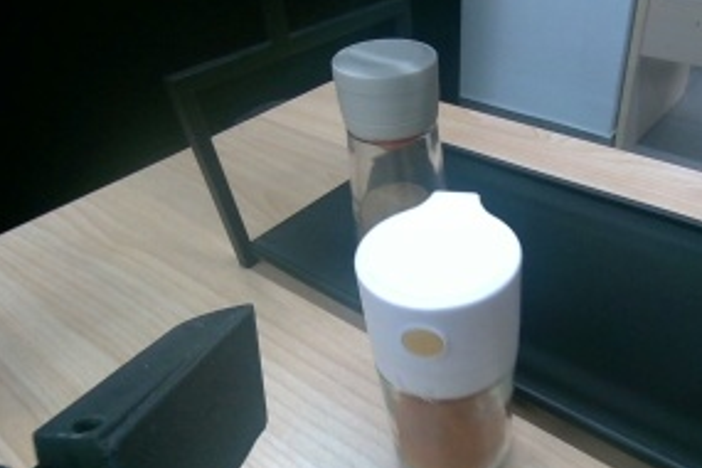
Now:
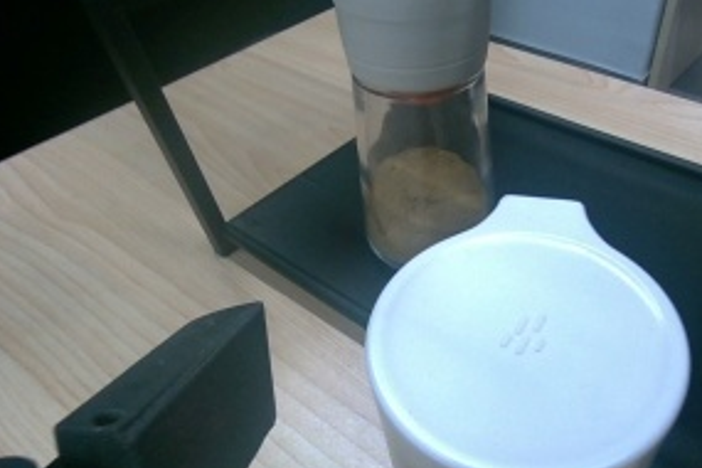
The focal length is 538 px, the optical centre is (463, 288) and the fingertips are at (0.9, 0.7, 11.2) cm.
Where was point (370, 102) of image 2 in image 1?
[359, 147]
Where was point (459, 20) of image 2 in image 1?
[417, 92]
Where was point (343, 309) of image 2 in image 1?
[340, 299]
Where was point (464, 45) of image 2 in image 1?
[421, 108]
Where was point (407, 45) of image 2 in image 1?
[383, 109]
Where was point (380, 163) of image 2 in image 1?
[368, 193]
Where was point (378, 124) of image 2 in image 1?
[365, 164]
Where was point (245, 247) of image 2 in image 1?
[265, 259]
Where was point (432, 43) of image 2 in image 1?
[399, 107]
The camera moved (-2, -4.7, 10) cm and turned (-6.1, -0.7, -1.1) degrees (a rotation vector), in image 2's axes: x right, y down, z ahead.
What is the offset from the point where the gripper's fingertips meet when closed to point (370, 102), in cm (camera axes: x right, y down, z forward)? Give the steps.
Match in image 1: (359, 147)
Lens distortion: small
Without the rotation = (359, 147) rotated by (6.1, 0.7, 1.1) degrees = (366, 82)
Shift in y = 82 - 102 = -20 px
Pixels from centre = 82 - 288 = -206 px
Depth = (focal length × move down - pixels from centre × move ahead) / shift = (538 × (-4.7) - (-206) × 10) / (-20) = (-2528.6 - (-2060)) / (-20) = -468.6 / (-20) = 23.4 cm
Right of the camera = (x - centre x) × depth / focal length = (370 - 463) × 23.4 / 538 = -4.0 cm
Down from the camera = (y - centre y) × depth / focal length = (102 - 288) × 23.4 / 538 = -8.1 cm
From the fingertips = (right, down, depth) - fingertips = (-4.0, -8.1, 23.4) - (0.9, 0.7, 11.2) = (-4.9, -8.8, 12.2) cm
Between the fingers? no
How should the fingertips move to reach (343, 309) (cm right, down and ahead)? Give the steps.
Match in image 1: (340, 299)
Lens distortion: small
Without the rotation = (340, 299) rotated by (6.1, 0.7, 1.1) degrees = (347, 239)
Shift in y = 239 - 309 = -70 px
Pixels from centre = 239 - 288 = -49 px
Depth = (focal length × move down - pixels from centre × move ahead) / shift = (538 × (-4.7) - (-49) × 10) / (-70) = (-2528.6 - (-490)) / (-70) = -2038.6 / (-70) = 29.1 cm
Right of the camera = (x - centre x) × depth / focal length = (343 - 463) × 29.1 / 538 = -6.5 cm
Down from the camera = (y - centre y) × depth / focal length = (309 - 288) × 29.1 / 538 = 1.1 cm
From the fingertips = (right, down, depth) - fingertips = (-6.5, 1.1, 29.1) - (0.9, 0.7, 11.2) = (-7.4, 0.4, 17.9) cm
Between the fingers? no
